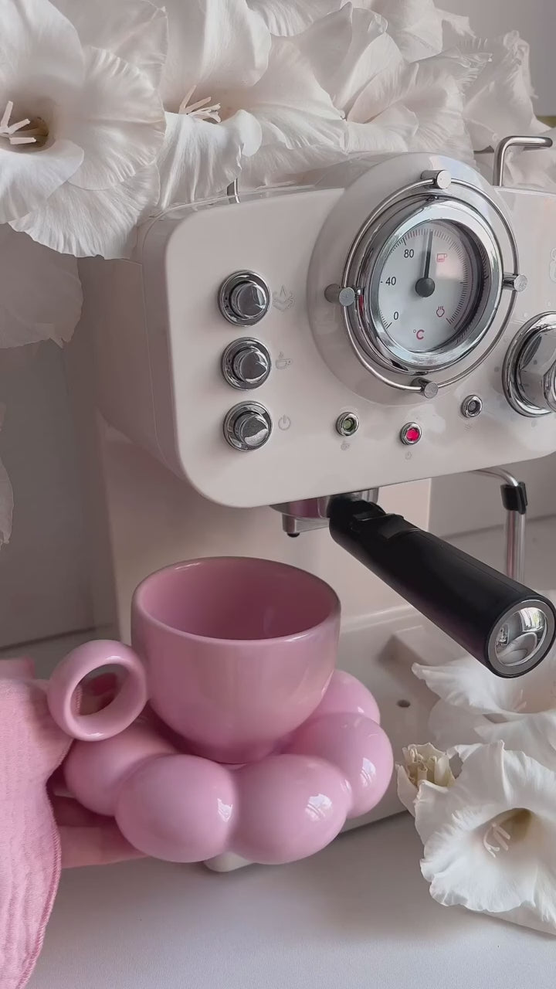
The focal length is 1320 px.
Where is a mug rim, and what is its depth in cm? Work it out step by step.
Location: (214, 639)
Opposite edges: (133, 596), (340, 606)
Size in the image = √((340 − 133)² + (606 − 596)²) = 207 px
True size ≈ 9.5 cm
Distance = focal length × true size / size in the image = 1320 × 9.5 / 207 = 60.6 cm
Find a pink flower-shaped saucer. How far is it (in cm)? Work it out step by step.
Location: (246, 792)
Opposite edges: (83, 804), (391, 766)
Size in the image = √((391 − 83)² + (804 − 766)²) = 310 px
True size ≈ 13.3 cm
Distance = focal length × true size / size in the image = 1320 × 13.3 / 310 = 56.6 cm
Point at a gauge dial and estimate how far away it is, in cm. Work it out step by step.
Location: (422, 286)
Opposite edges: (380, 375), (461, 201)
Size in the image = √((461 − 380)² + (375 − 201)²) = 192 px
True size ≈ 8.5 cm
Distance = focal length × true size / size in the image = 1320 × 8.5 / 192 = 58.4 cm
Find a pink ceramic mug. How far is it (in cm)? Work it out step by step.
Location: (215, 656)
Opposite edges: (49, 703), (337, 622)
Size in the image = √((337 − 49)² + (703 − 622)²) = 299 px
True size ≈ 13.3 cm
Distance = focal length × true size / size in the image = 1320 × 13.3 / 299 = 58.7 cm
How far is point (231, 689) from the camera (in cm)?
57.1
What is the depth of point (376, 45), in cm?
64.6
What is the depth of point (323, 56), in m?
0.626
